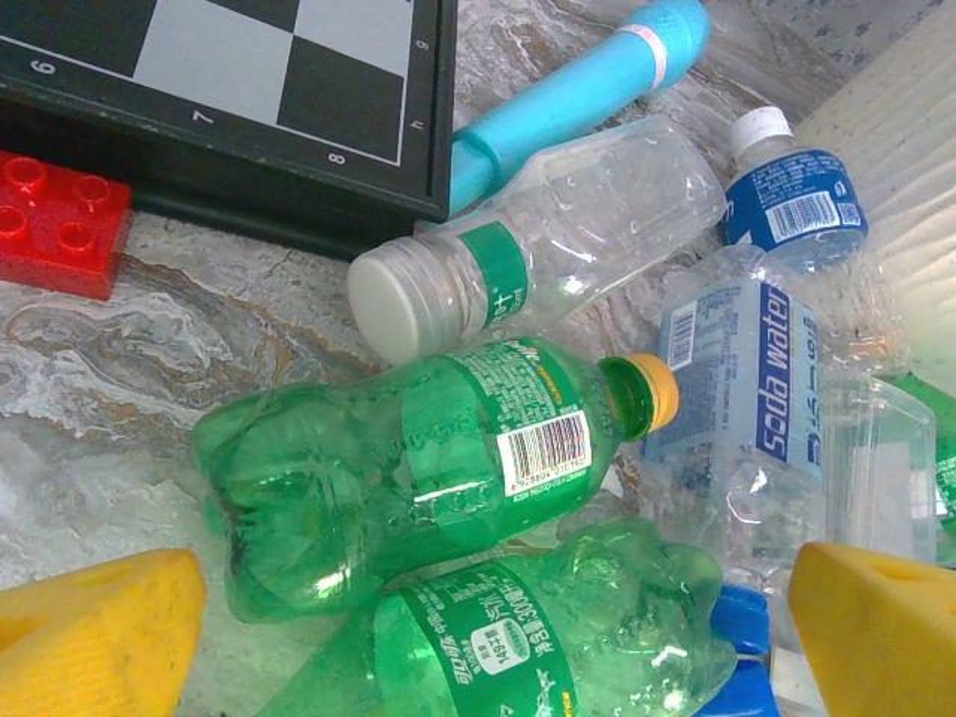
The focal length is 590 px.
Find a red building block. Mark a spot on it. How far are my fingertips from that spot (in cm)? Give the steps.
Where the fingertips would meet: at (493, 579), depth ≈ 9.3 cm
Red building block: at (53, 224), depth ≈ 16.2 cm
Forward = object depth - fingertip depth = 16.2 - 9.3 = 6.9 cm
Right of the fingertips ≈ -12.2 cm
Down from the fingertips ≈ -7.3 cm
Straight-line distance = √(forward² + right² + down²) = √(6.9² + (-12.2)² + (-7.3)²) = 15.8 cm
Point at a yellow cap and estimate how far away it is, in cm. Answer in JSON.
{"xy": [656, 392], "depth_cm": 20.9}
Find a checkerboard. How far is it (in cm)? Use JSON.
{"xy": [224, 75], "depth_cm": 17.9}
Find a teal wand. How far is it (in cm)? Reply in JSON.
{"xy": [575, 97], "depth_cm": 26.9}
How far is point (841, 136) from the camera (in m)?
0.333
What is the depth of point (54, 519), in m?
0.156
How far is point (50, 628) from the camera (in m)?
0.067
